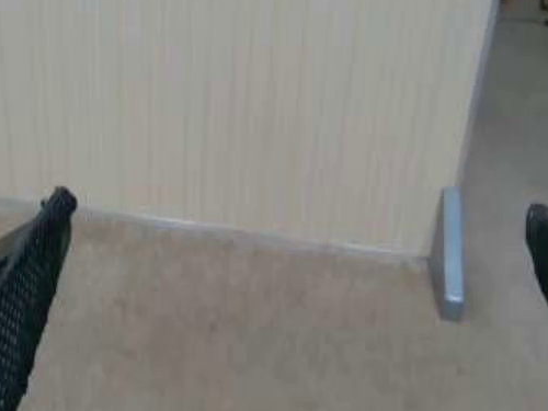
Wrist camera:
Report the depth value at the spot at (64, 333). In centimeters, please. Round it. 71 cm
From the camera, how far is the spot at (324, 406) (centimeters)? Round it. 67 cm
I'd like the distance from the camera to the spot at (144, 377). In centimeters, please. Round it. 67 cm
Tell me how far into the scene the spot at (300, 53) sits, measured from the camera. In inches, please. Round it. 34 in
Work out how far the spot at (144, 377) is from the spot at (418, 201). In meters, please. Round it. 0.52 m
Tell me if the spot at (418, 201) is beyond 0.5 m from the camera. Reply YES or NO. YES
